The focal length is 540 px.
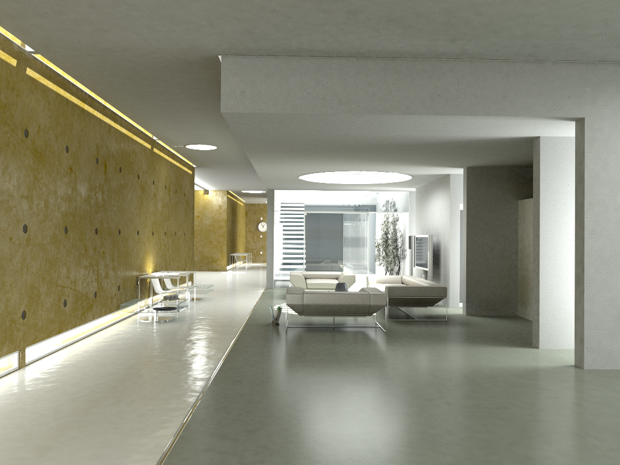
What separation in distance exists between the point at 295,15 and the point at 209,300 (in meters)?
8.19

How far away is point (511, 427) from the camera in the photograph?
12.9 feet

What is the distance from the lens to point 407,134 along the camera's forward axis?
22.2 feet

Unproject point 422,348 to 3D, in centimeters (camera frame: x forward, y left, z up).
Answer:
(677, -142, -146)

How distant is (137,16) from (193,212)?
10303mm

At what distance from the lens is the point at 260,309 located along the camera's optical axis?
10.4 m

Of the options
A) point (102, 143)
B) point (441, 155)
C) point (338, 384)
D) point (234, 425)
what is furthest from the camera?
point (441, 155)

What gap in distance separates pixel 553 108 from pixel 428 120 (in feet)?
4.28

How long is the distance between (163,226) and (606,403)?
9035 millimetres

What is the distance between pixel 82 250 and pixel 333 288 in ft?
20.0

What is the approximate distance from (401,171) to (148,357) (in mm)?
6223

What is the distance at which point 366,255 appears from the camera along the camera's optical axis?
48.3 ft

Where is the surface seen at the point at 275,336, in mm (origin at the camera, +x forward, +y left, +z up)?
(7518, 479, -1454)

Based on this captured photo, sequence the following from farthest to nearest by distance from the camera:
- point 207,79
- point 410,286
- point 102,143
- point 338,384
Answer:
point 410,286 > point 102,143 > point 207,79 > point 338,384

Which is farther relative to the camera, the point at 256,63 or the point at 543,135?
the point at 543,135

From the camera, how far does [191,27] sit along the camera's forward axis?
493 centimetres

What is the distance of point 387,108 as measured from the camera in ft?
18.8

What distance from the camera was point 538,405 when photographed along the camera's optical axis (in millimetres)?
4476

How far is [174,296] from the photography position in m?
9.17

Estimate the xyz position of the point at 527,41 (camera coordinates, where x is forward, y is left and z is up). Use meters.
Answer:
(5.20, -2.11, 1.85)

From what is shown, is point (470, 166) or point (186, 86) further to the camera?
point (470, 166)

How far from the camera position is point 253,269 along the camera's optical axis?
2363cm

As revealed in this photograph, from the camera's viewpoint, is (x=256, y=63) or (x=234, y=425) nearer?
(x=234, y=425)
